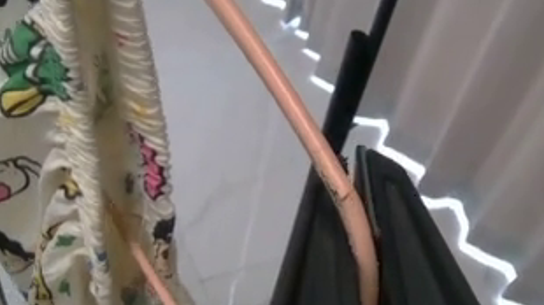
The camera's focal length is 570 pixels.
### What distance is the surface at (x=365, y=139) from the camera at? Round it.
Approximately 172 centimetres.

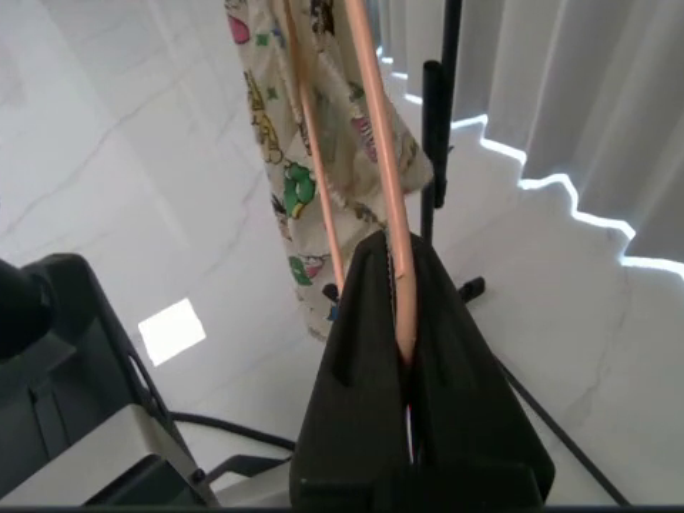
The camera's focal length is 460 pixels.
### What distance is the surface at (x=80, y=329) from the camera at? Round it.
Approximately 44 centimetres.

